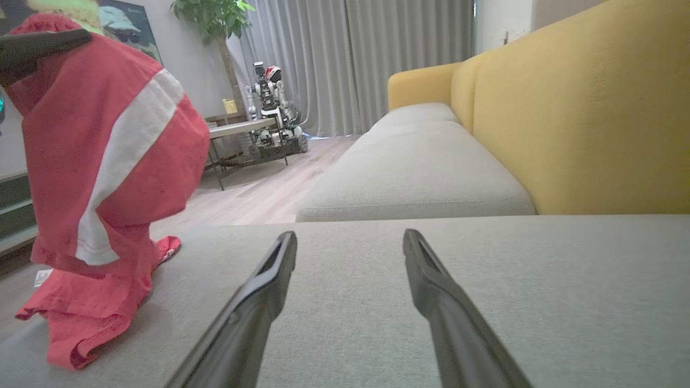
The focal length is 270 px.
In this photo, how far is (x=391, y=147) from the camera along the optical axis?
0.92 meters

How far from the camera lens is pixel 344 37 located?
3.00 m

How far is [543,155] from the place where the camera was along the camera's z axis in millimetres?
520

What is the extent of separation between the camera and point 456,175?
619 mm

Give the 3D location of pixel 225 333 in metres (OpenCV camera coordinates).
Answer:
(-0.029, 0.034, 0.064)

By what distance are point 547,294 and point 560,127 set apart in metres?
0.36

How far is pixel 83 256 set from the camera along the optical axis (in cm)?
23.3

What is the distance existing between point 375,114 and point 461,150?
2.54 m

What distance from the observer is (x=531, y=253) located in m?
0.29

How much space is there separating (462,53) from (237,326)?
3.30 meters

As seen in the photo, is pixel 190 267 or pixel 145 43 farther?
pixel 145 43

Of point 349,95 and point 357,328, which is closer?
point 357,328

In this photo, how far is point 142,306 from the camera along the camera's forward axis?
323 mm

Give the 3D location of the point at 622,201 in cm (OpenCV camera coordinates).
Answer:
(44.8, 1.6, 41.4)

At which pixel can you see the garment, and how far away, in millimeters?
[102, 178], 228 millimeters

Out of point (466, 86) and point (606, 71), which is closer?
point (606, 71)

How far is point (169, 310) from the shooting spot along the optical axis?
30.7cm

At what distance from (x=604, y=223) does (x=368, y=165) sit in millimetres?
523
